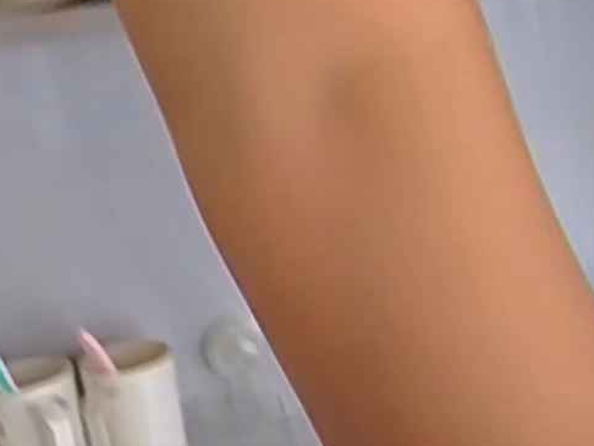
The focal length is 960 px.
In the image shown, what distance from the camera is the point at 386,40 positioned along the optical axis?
22.9 cm

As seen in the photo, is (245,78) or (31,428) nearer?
(245,78)

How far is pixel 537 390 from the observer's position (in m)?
0.21

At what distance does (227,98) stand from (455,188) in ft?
0.19

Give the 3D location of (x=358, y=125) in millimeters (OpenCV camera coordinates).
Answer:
(14, -23, 226)

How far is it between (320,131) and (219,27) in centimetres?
3.5

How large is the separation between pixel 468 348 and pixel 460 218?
0.03 meters

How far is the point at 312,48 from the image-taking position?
0.23 m

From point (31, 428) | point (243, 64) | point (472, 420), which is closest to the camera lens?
point (472, 420)

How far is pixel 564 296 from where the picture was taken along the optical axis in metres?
0.23

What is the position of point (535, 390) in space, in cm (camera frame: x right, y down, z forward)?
(5.4, 3.8, 21.3)

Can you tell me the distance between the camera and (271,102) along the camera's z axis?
0.752 feet

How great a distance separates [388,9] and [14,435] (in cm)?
66.2

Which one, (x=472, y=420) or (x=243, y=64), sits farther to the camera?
(x=243, y=64)

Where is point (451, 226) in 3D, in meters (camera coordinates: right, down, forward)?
(0.036, 0.001, 0.222)

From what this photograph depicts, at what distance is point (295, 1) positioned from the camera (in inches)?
9.01

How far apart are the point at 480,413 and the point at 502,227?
0.146 feet

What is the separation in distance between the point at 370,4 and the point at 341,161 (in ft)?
0.12

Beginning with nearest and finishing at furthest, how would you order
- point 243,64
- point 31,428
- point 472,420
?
point 472,420, point 243,64, point 31,428

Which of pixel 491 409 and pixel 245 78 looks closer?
pixel 491 409

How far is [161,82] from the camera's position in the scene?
25.5 cm

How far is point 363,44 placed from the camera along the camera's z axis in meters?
0.23

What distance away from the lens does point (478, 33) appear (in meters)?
0.25
